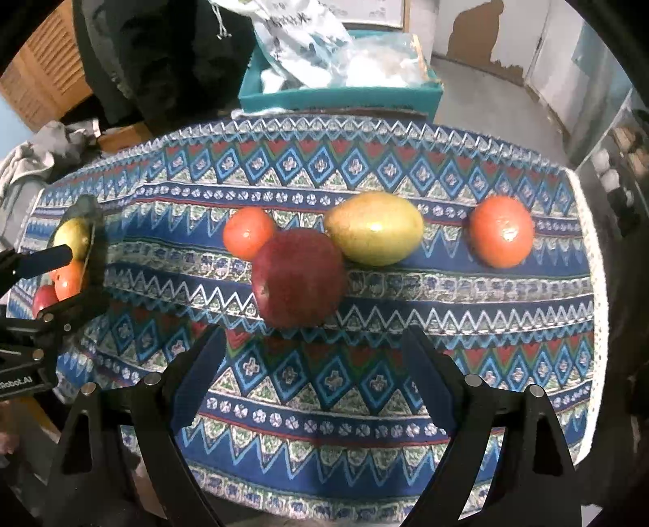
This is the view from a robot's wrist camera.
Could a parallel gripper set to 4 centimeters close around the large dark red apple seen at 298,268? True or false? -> False
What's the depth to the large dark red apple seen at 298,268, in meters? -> I'd say 0.158 meters.
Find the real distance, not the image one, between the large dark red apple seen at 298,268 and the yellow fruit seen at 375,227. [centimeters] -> That's roughly 6.1 centimeters.
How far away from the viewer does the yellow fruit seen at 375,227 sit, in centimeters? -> It's 17.1 centimeters away.
